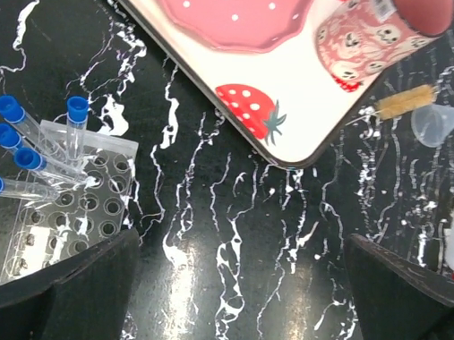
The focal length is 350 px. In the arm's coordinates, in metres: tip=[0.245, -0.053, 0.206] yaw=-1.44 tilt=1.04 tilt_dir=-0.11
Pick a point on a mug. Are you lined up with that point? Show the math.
Mug: at (396, 13)
Going straight down, the gripper lands at: (166, 237)
Offset right in the image ≈ 0.171 m
Offset up in the image ≈ 0.199 m
Image right, in the arm's axes = (cos(yaw), sin(yaw)) = (cos(-1.44), sin(-1.44)) = (0.130, -0.991)
Image up, in the arm's axes = (-sin(yaw), cos(yaw)) = (0.991, 0.130)
Move = offset right * image right + offset up * image up = 0.171 * (0.130, -0.991) + 0.199 * (0.991, 0.130) = (0.219, -0.144) m
New position = tip + move = (0.245, -0.053) + (0.219, -0.144) = (0.464, -0.197) m
Distance to move = sqrt(0.219^2 + (-0.144)^2) = 0.262 m
Lined up (within 0.02 m)? 0.262 >= 0.02, so no
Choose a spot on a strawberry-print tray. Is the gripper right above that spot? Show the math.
Strawberry-print tray: at (277, 94)
Going straight down, the gripper lands at: (166, 237)
Offset right in the image ≈ 0.114 m
Offset up in the image ≈ 0.160 m
Image right, in the arm's axes = (cos(yaw), sin(yaw)) = (cos(-1.44), sin(-1.44)) = (0.130, -0.991)
Image up, in the arm's axes = (-sin(yaw), cos(yaw)) = (0.991, 0.130)
Move = offset right * image right + offset up * image up = 0.114 * (0.130, -0.991) + 0.160 * (0.991, 0.130) = (0.173, -0.092) m
New position = tip + move = (0.245, -0.053) + (0.173, -0.092) = (0.418, -0.145) m
Distance to move = sqrt(0.173^2 + (-0.092)^2) = 0.196 m
Lined up (within 0.02 m)? 0.196 >= 0.02, so no
